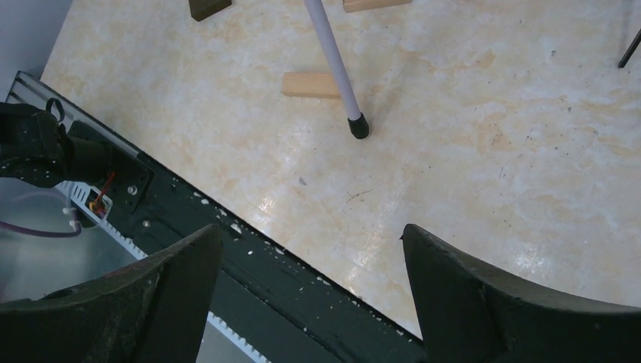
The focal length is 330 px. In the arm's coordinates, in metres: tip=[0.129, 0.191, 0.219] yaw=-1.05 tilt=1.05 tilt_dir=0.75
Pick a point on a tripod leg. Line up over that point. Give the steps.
Tripod leg: at (359, 126)
Where the gripper would land: (387, 229)
Error right in the picture ≈ -0.023 m
Error up in the picture ≈ 0.107 m
Picture right, in the arm's axes = (cos(yaw), sin(yaw)) = (cos(-1.05), sin(-1.05)) = (0.498, -0.867)
Picture up, in the arm's axes = (-sin(yaw), cos(yaw)) = (0.867, 0.498)
Move = error right * picture right + error up * picture up = -0.023 * (0.498, -0.867) + 0.107 * (0.867, 0.498) = (0.081, 0.073) m
Goal = tip + move = (0.129, 0.191) + (0.081, 0.073) = (0.210, 0.264) m
Distance to move = sqrt(0.081^2 + 0.073^2) = 0.109 m
Lined up already (within 0.02 m)? 0.109 >= 0.02, so no
